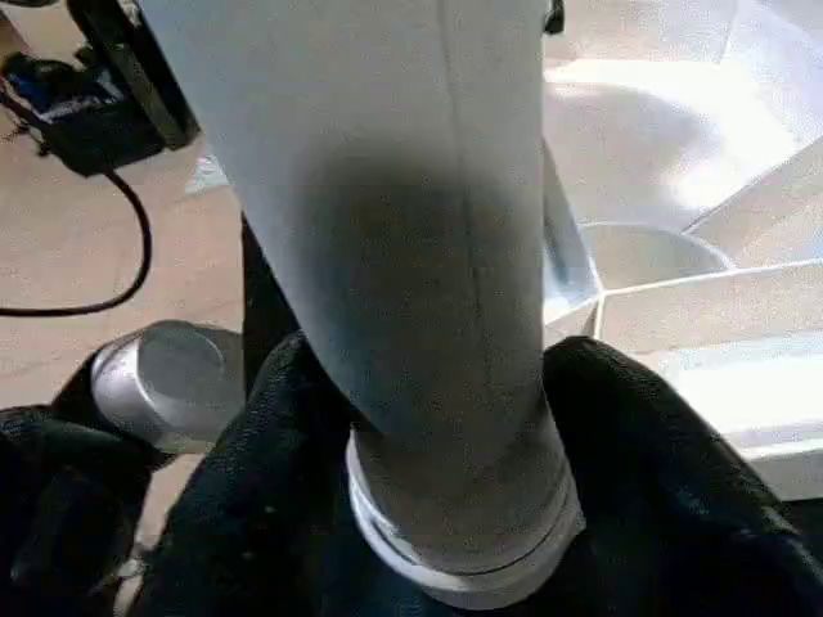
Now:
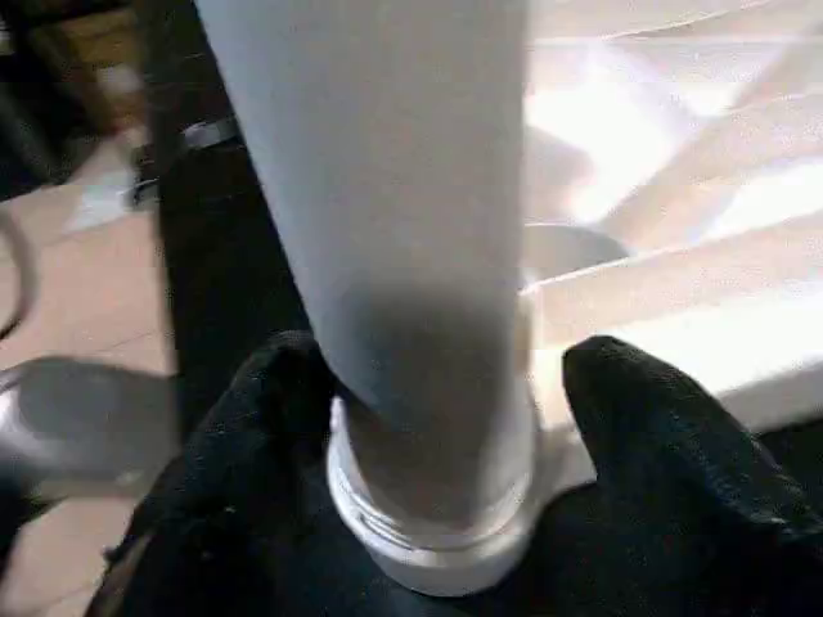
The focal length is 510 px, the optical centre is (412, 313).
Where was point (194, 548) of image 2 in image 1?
on the gripper
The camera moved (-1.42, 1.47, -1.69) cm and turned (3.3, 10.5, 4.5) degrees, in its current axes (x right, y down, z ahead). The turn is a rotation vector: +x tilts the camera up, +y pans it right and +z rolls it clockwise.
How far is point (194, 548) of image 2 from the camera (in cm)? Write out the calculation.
In image 1: it moves with the camera, so can't triangulate
Depth ≈ 6.1 cm
